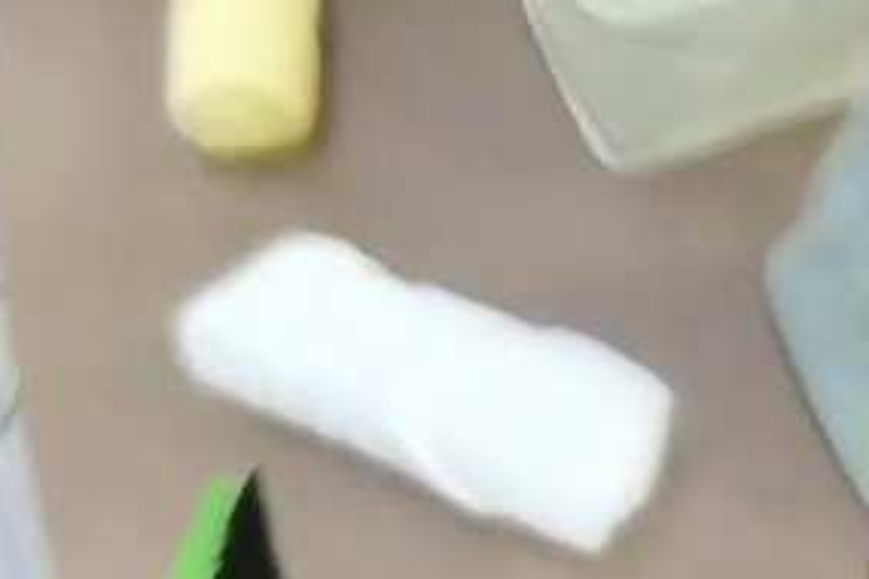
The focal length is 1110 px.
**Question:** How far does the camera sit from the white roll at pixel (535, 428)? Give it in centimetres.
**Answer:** Roughly 46.0 cm.

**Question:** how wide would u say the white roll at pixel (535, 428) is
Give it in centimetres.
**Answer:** Roughly 8.1 cm.

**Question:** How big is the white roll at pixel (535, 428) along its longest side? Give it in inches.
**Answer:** Roughly 8.9 in.

